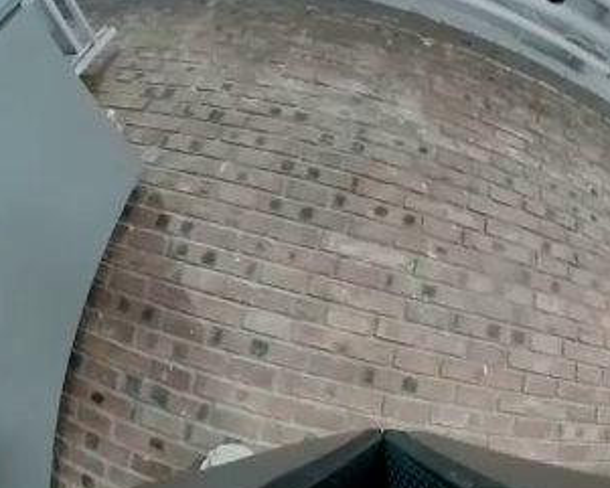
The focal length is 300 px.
- What's the depth of pixel (x=118, y=304) in this frame?
A: 202 millimeters
B: 384 millimeters
C: 731 millimeters
- C
- Which lies at a shorter distance from the camera: pixel (x=244, y=408) or pixel (x=576, y=199)?
A: pixel (x=576, y=199)
B: pixel (x=244, y=408)
- B
- Determine whether pixel (x=477, y=11) is positioned at a distance of less than 2000 millimeters from the camera.
A: Yes
B: No
- A
